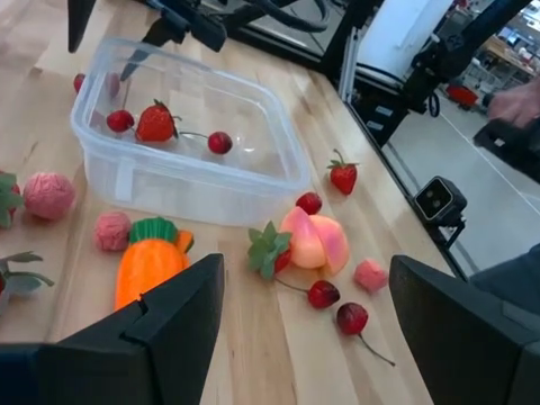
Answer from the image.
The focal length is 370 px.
Which object has the smaller distance to the gripper's fingertips, the carrot at x=153, y=262 or the strawberry at x=343, y=170?
The carrot.
For the container at x=168, y=179 to end up at the strawberry at x=343, y=170, does it shift right or left?
Right.
Where is the carrot at x=153, y=262 vertically in the frame compared to the container at x=168, y=179, up or down?
Down.
After a forward step of 200 mm, would the gripper's fingertips sit beyond the container at x=168, y=179? Yes or no?
Yes.
